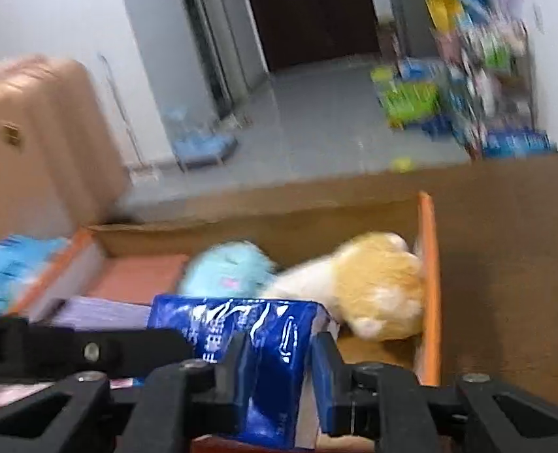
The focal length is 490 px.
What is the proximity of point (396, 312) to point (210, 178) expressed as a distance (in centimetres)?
253.8

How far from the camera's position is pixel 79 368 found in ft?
0.433

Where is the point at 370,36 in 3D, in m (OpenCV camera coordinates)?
(0.873, -1.817, 4.338)

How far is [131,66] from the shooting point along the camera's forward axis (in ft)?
8.770

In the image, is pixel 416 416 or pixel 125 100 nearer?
pixel 416 416

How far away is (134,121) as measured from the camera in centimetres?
286.1

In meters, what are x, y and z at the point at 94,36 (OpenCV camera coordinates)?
(-1.100, -1.135, 2.595)

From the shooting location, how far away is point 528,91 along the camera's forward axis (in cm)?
174.3

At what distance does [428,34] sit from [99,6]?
1.953m

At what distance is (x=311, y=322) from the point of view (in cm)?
15.3

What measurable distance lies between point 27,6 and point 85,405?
3236 millimetres

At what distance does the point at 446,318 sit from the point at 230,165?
260.1 cm

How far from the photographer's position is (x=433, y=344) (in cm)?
23.1

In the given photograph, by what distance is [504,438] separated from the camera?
2.52 inches

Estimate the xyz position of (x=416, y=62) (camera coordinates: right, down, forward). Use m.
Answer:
(0.823, -0.981, 2.720)

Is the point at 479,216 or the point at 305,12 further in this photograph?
the point at 305,12

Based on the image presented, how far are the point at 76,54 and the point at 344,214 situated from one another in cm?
282.8

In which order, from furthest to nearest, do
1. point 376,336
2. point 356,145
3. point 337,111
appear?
point 337,111
point 356,145
point 376,336

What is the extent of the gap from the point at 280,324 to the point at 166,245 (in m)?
0.317

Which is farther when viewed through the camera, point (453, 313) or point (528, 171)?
point (528, 171)

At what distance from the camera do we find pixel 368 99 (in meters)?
3.312

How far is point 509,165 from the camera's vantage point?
0.514 meters

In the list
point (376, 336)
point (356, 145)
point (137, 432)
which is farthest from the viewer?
point (356, 145)
